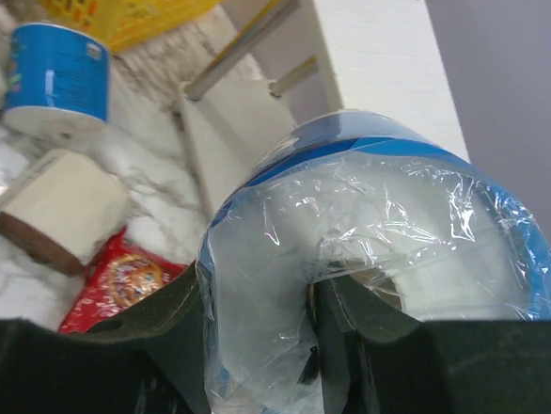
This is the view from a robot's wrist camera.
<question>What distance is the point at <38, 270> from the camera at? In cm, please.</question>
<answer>approx. 46.4 cm</answer>
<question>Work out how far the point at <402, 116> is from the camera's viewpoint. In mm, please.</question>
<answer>approx. 366 mm</answer>
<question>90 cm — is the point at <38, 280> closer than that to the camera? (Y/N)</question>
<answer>Y</answer>
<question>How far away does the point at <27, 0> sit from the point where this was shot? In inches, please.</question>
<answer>approx. 19.8 in</answer>
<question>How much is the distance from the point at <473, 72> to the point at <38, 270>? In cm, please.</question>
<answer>approx. 63.1 cm</answer>
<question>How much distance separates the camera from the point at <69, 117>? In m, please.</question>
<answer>approx. 0.418 m</answer>
